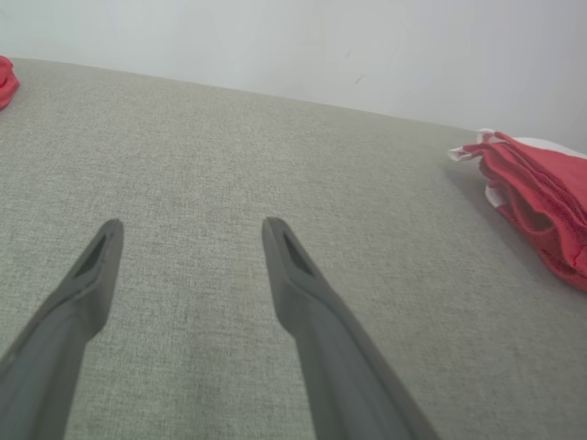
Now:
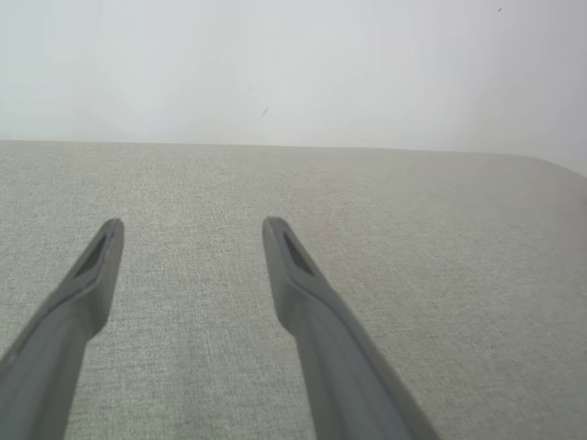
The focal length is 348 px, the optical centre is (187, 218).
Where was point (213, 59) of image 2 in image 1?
[321, 17]
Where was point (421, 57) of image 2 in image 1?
[543, 46]
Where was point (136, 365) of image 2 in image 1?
[261, 262]
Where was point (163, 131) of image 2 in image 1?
[256, 86]
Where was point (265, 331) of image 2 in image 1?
[376, 259]
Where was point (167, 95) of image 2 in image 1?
[267, 49]
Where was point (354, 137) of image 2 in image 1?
[450, 121]
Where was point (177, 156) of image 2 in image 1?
[281, 105]
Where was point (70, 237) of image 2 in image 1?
[193, 153]
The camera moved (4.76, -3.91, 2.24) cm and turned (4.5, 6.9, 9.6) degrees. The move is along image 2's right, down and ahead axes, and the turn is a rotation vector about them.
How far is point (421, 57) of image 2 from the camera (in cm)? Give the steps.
In image 1: (543, 46)
Lens distortion: too large to triangulate
Estimated depth ≈ 56.8 cm
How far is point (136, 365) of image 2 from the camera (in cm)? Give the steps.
In image 1: (261, 262)
Lens distortion: small
Without the rotation = (261, 262) rotated by (-4.5, -6.9, -9.6) degrees = (227, 279)
Parallax in x = 227 - 136 = 91 px
Pixels from centre = 227 - 187 = 40 px
Depth = (focal length × move right - pixels from centre × move ahead) / parallax = (348 × 4.76 - 40 × 2.24) / 91 = (1656.48 - 89.6) / 91 = 1566.88 / 91 = 17.2 cm
